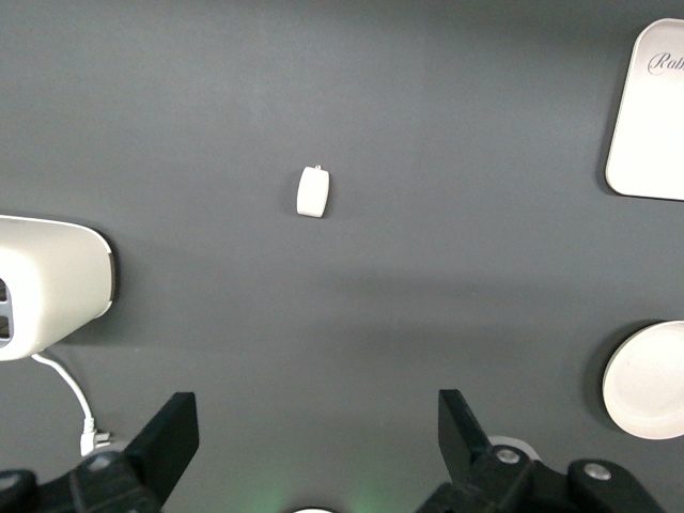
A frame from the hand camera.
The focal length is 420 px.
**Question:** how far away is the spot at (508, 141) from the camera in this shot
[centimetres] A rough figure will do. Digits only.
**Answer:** 56

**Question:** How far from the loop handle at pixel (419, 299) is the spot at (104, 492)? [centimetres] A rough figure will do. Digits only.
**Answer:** Not in frame

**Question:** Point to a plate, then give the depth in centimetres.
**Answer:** (652, 379), 64 cm

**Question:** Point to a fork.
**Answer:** Not in the image

